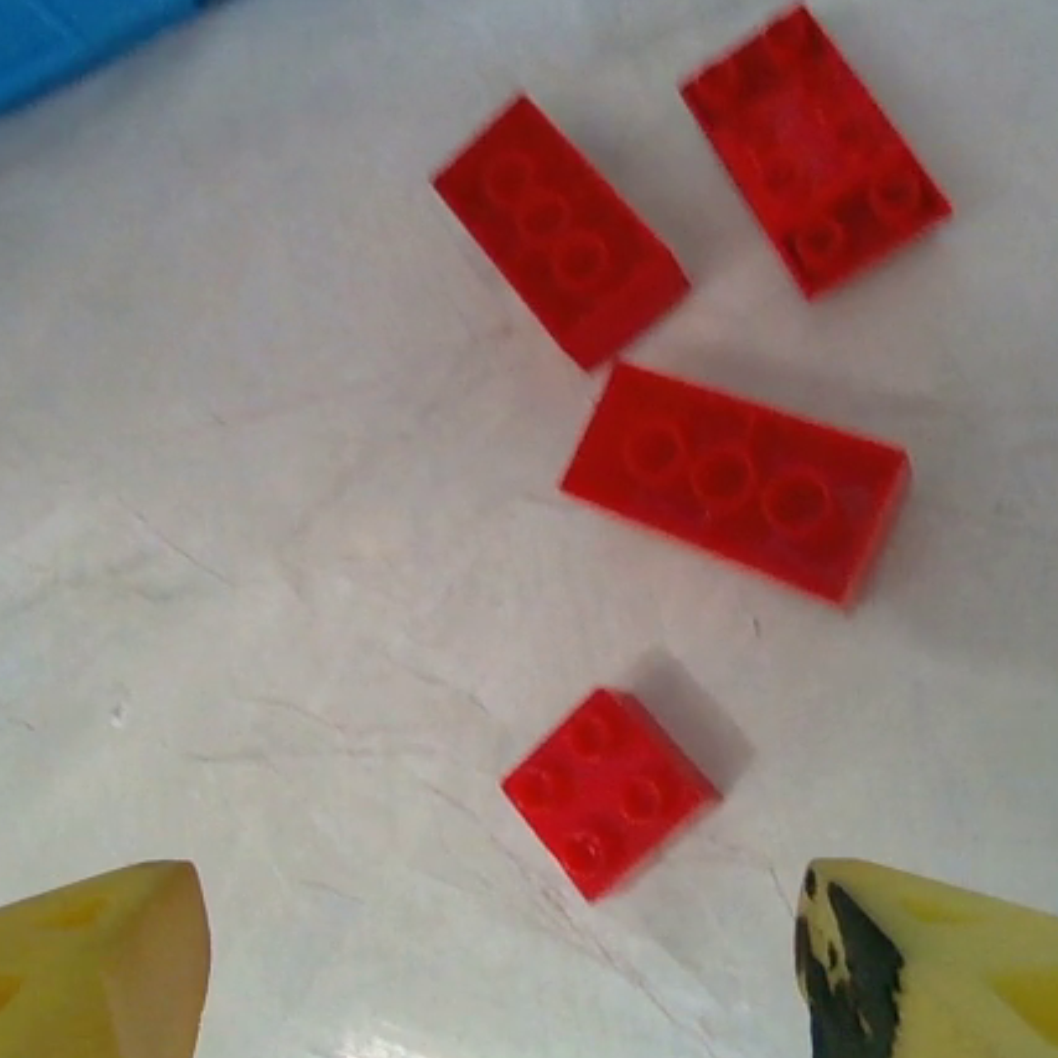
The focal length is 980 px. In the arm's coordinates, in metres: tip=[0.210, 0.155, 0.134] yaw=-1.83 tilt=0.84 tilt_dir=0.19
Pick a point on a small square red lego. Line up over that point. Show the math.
Small square red lego: at (610, 791)
Where the gripper would land: (762, 861)
Error right in the picture ≈ -0.025 m
Error up in the picture ≈ 0.014 m
Picture right, in the arm's axes = (cos(yaw), sin(yaw)) = (cos(-1.83), sin(-1.83)) = (-0.256, -0.967)
Picture up, in the arm's axes = (-sin(yaw), cos(yaw)) = (0.967, -0.256)
Move = error right · picture right + error up · picture up = -0.025 · (-0.256, -0.967) + 0.014 · (0.967, -0.256) = (0.020, 0.021) m
Target = tip + move = (0.210, 0.155) + (0.020, 0.021) = (0.230, 0.176) m
Length of the move = √(0.020² + 0.021²) = 0.029 m
Lined up to begin with (within 0.02 m)? 0.029 ≥ 0.02, so no
